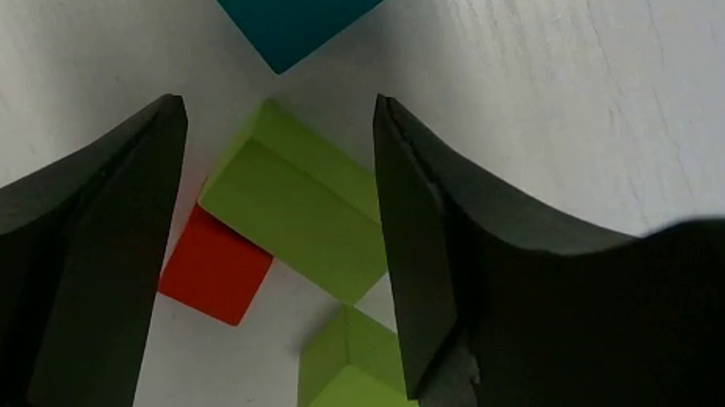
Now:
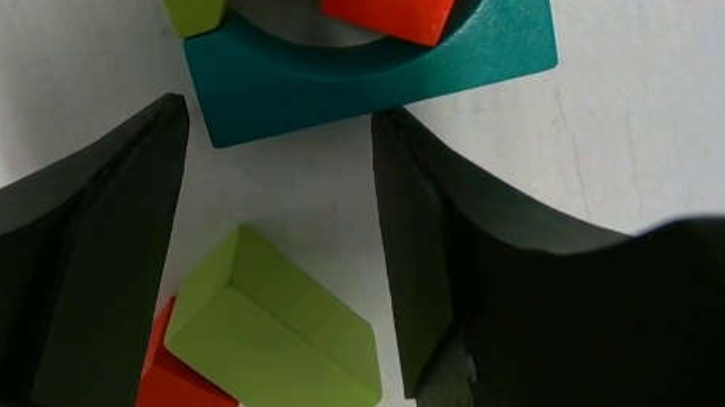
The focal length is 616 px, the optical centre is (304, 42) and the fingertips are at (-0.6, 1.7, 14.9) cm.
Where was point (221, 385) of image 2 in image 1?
[255, 241]
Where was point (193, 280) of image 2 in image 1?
[225, 154]
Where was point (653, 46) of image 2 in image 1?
out of view
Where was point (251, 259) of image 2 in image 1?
[272, 123]
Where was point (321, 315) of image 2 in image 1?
[337, 164]
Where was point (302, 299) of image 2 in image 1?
[320, 153]
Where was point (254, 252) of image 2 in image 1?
[275, 119]
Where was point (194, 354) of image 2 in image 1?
[227, 211]
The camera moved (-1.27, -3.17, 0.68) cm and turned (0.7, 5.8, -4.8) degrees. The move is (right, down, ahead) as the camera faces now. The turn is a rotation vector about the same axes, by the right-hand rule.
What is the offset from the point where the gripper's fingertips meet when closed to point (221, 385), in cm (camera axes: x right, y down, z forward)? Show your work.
Match in image 1: (255, 241)
Lens distortion: small
Without the rotation = (255, 241) rotated by (-0.7, -5.8, 4.8) degrees = (174, 245)
Disparity in y = 245 - 385 = -140 px
Pixels from centre = 245 - 42 = 203 px
Depth = (focal length × move down - pixels from centre × move ahead) / disparity = (616 × (-3.17) - 203 × 0.68) / (-140) = (-1952.72 - 138.04) / (-140) = -2090.76 / (-140) = 14.9 cm
Right of the camera = (x - centre x) × depth / focal length = (221 - 304) × 14.9 / 616 = -2.0 cm
Down from the camera = (y - centre y) × depth / focal length = (385 - 42) × 14.9 / 616 = 8.3 cm
Offset = (right, down, depth) - fingertips = (-2.0, 8.3, 14.9) - (-0.6, 1.7, 14.9) = (-1.4, 6.6, 0.0) cm
Between the fingers? no
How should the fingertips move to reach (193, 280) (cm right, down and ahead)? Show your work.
Match in image 1: (225, 154)
Lens distortion: small
Without the rotation = (225, 154) rotated by (-0.7, -5.8, 4.8) degrees = (151, 154)
Disparity in y = 154 - 280 = -126 px
Pixels from centre = 154 - 42 = 112 px
Depth = (focal length × move down - pixels from centre × move ahead) / disparity = (616 × (-3.17) - 112 × 0.68) / (-126) = (-1952.72 - 76.16) / (-126) = -2028.88 / (-126) = 16.1 cm
Right of the camera = (x - centre x) × depth / focal length = (193 - 304) × 16.1 / 616 = -2.9 cm
Down from the camera = (y - centre y) × depth / focal length = (280 - 42) × 16.1 / 616 = 6.2 cm
Offset = (right, down, depth) - fingertips = (-2.9, 6.2, 16.1) - (-0.6, 1.7, 14.9) = (-2.3, 4.5, 1.2) cm
Between the fingers? no
